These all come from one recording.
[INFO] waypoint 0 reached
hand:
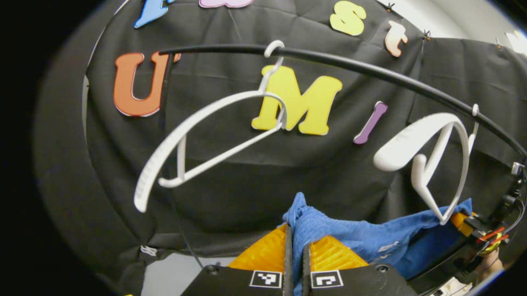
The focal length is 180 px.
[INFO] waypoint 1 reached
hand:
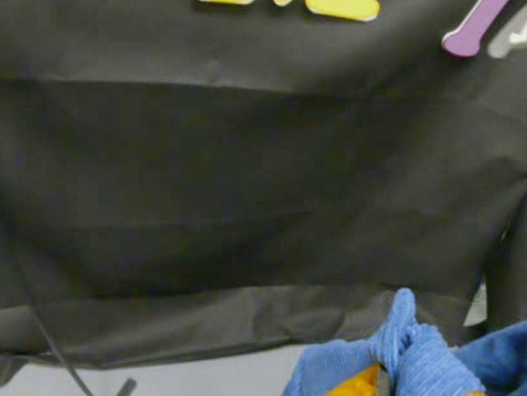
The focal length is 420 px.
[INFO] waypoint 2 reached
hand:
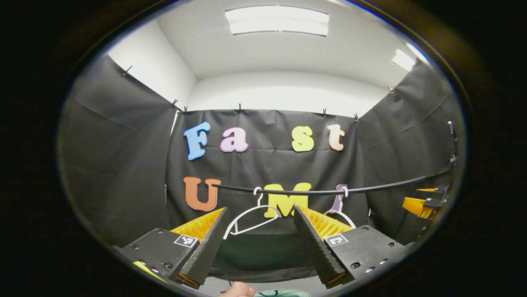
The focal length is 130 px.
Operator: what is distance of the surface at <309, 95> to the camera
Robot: 0.860 m
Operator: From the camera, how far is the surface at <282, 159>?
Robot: 0.646 m
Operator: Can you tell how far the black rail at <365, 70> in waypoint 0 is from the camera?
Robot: 0.150 m
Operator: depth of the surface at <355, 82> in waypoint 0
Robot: 0.611 m
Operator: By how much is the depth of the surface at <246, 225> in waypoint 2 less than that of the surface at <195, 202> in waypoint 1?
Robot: 0.210 m
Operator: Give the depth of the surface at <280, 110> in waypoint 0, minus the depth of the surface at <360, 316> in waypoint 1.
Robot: -0.414 m
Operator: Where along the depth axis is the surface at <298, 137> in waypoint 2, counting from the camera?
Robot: 0.661 m
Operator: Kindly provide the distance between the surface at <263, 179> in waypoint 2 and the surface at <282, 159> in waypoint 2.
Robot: 0.150 m
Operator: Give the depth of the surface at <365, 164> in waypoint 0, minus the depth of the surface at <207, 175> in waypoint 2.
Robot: 0.126 m
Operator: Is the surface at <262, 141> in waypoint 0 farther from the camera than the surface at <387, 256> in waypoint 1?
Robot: no
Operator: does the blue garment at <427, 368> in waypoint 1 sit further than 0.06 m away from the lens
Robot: yes
